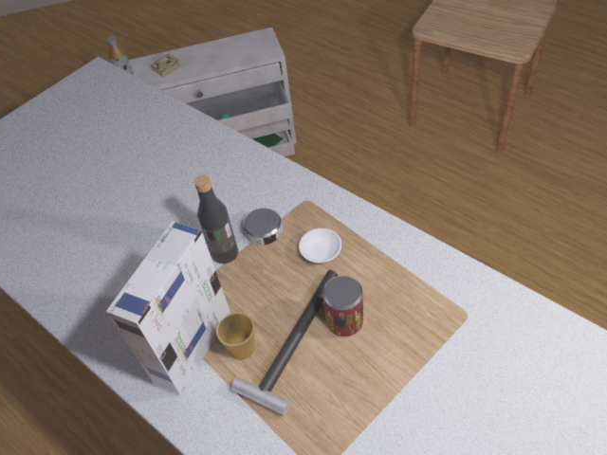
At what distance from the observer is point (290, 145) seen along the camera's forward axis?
245.1 centimetres

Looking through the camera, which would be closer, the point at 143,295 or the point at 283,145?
the point at 143,295

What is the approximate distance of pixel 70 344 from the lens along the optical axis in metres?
1.217

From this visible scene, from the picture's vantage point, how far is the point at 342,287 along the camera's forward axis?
3.647 ft

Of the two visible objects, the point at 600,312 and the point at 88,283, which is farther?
the point at 600,312

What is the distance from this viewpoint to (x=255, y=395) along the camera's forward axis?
1087 millimetres

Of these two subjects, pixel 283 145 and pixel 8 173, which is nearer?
pixel 8 173

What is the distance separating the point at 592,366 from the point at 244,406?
0.638m

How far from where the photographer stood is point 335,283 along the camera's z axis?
3.669 feet

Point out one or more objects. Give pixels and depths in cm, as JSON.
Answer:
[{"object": "hammer", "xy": [283, 357], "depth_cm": 112.8}, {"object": "can", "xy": [263, 227], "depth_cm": 131.6}, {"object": "box", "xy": [172, 307], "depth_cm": 100.3}]

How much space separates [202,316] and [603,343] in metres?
0.748

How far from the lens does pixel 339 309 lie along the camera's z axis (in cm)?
108.8

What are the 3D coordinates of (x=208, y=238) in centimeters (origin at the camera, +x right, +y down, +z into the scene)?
(-19.5, 2.2, 124.5)

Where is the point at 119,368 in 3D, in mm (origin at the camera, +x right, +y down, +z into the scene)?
(-356, 272, 1174)

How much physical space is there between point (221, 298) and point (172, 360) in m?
0.166

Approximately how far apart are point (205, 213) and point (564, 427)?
75.8cm

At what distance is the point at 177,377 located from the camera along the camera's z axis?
109.3cm

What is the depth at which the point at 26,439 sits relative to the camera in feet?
6.070
